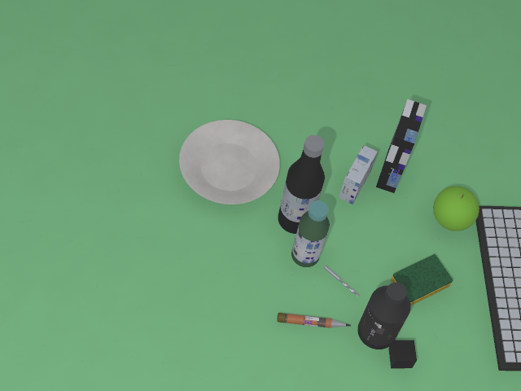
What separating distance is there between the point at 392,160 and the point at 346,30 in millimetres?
374

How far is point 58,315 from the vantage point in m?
1.564

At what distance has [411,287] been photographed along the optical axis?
1624mm

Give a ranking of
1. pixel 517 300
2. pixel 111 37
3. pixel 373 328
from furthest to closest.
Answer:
pixel 111 37
pixel 517 300
pixel 373 328

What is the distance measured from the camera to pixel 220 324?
5.195ft

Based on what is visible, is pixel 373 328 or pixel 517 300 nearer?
pixel 373 328

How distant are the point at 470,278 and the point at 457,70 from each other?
0.446 meters

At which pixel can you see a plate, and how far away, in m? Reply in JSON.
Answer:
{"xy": [229, 161], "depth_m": 1.740}

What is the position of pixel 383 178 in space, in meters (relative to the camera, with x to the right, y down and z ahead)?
(0.212, -0.029, 1.718)

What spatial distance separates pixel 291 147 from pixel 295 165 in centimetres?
22.2

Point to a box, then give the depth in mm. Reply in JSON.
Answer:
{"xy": [401, 145], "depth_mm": 1625}

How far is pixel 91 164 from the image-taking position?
1.714 m

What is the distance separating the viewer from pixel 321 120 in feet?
5.940

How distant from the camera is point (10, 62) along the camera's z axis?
1810 millimetres

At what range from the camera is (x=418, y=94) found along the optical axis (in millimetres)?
1864

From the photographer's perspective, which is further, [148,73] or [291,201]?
[148,73]

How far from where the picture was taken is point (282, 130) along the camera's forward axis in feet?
5.872

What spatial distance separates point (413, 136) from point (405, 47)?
0.362m

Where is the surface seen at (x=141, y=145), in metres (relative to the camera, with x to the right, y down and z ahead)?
(-0.210, -0.088, 1.744)
